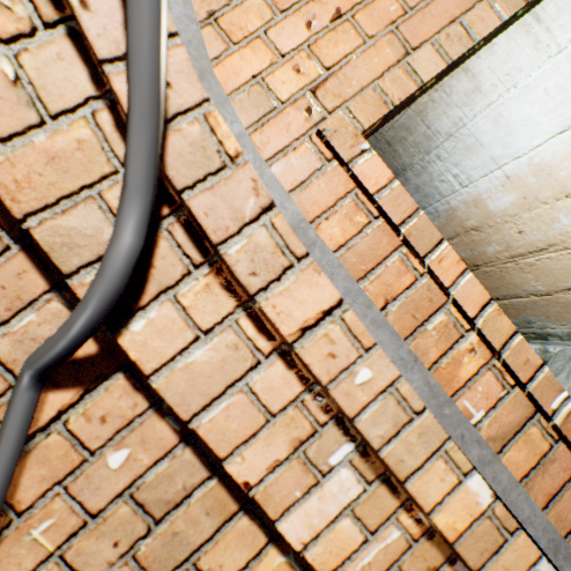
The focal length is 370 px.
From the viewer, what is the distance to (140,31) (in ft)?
1.28

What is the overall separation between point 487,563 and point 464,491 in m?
0.14

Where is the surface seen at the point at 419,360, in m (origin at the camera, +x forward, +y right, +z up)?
(0.95, 0.33, -0.19)

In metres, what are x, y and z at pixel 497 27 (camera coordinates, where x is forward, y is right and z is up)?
(1.14, 0.61, 0.74)

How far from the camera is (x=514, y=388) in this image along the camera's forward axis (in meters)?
1.05

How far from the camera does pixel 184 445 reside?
70cm

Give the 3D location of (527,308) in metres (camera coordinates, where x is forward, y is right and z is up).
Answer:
(3.06, 1.89, -0.19)

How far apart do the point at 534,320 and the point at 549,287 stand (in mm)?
447

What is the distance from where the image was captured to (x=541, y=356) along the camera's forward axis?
126 inches

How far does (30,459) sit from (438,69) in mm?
1338

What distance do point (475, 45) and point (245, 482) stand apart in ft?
4.31

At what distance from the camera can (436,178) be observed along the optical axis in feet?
9.54

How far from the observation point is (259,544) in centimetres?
73

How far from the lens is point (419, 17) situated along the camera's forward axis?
1119 millimetres

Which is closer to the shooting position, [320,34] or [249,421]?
[249,421]

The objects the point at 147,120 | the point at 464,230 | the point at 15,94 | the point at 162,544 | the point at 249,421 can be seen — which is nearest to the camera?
the point at 147,120

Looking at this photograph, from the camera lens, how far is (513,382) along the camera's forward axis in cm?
105

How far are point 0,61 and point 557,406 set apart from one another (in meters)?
1.39

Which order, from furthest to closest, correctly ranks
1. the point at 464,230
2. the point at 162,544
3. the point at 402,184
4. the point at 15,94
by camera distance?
1. the point at 402,184
2. the point at 464,230
3. the point at 162,544
4. the point at 15,94

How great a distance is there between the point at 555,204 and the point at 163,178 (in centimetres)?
250

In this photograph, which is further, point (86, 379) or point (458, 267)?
point (458, 267)

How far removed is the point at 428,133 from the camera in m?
2.69

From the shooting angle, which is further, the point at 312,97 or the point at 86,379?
the point at 312,97
